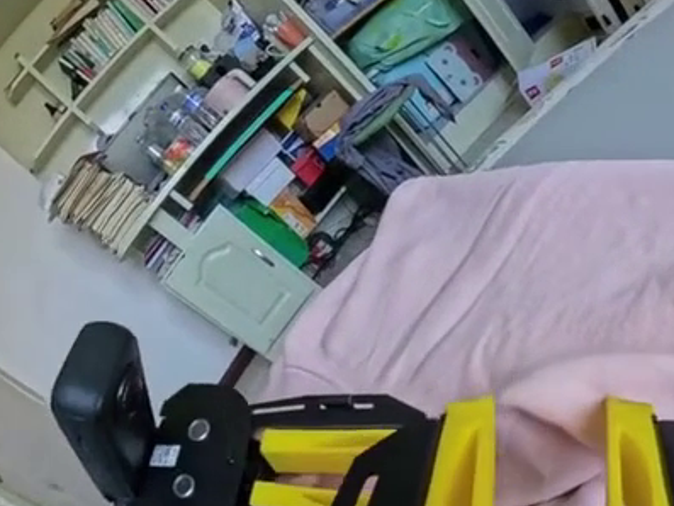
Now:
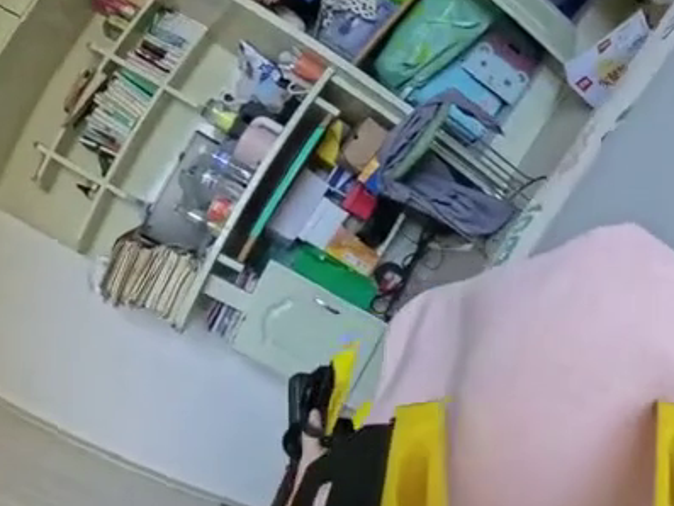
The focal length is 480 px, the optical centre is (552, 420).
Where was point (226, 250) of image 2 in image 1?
[179, 188]
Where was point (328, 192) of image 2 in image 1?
[280, 154]
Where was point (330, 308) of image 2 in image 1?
[266, 259]
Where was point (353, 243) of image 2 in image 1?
[296, 205]
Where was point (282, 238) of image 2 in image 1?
[230, 188]
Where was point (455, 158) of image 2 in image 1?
[405, 140]
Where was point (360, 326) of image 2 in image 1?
[292, 281]
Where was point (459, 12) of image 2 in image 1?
[434, 11]
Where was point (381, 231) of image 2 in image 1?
[321, 199]
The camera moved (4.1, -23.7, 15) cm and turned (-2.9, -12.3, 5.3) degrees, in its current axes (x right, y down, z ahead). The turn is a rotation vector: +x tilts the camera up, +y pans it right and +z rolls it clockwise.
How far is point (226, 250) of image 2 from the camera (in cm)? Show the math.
In image 1: (179, 188)
Lens distortion: too large to triangulate
Depth ≈ 172.4 cm
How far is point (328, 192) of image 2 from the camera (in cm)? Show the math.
In image 1: (280, 154)
Lens distortion: too large to triangulate
Depth ≈ 205.2 cm
